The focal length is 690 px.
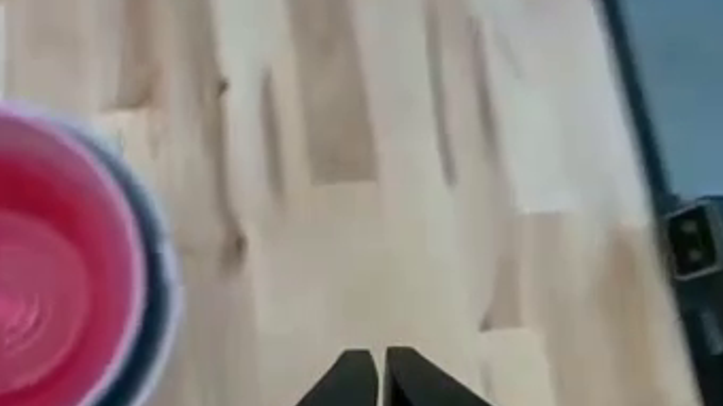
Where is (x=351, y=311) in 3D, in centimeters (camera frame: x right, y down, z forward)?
(-0.7, 6.5, 40.9)

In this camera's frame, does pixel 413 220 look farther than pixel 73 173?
Yes

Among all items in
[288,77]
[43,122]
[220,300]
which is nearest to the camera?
[43,122]

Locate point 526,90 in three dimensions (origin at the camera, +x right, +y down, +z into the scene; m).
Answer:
(0.112, -0.076, 0.493)

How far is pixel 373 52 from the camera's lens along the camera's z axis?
18.77 inches

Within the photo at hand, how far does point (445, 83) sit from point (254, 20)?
0.442 ft

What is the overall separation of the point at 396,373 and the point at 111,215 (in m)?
0.229

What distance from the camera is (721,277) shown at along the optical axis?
0.427 meters

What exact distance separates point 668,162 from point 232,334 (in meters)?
0.324

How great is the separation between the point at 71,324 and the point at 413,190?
22.5 centimetres

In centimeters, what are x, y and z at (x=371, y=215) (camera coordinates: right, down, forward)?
(0.5, 0.9, 43.4)

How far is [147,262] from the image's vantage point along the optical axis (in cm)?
30.9

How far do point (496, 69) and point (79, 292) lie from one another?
0.317 metres

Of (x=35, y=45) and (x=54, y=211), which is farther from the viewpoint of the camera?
(x=35, y=45)

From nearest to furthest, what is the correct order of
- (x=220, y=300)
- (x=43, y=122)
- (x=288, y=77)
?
(x=43, y=122) → (x=220, y=300) → (x=288, y=77)

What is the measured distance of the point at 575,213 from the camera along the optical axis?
46.6cm

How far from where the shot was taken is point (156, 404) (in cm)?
36.6

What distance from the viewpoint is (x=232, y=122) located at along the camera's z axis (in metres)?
0.435

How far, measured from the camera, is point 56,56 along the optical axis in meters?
0.424

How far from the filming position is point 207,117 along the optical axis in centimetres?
43.2

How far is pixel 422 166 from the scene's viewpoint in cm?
45.4

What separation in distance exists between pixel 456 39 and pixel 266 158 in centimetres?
16.3
